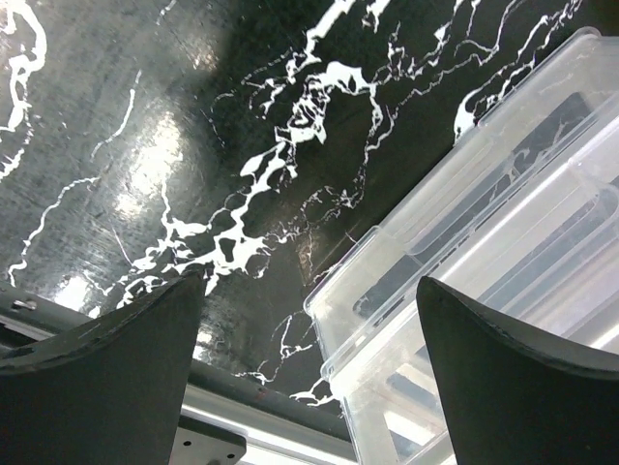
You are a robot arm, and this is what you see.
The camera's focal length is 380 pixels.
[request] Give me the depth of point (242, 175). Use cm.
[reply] 21.4 centimeters
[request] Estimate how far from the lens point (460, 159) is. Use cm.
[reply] 22.4 centimeters
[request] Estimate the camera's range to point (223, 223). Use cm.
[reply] 22.6 centimeters
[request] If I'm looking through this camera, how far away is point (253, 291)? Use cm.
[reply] 25.2 centimeters
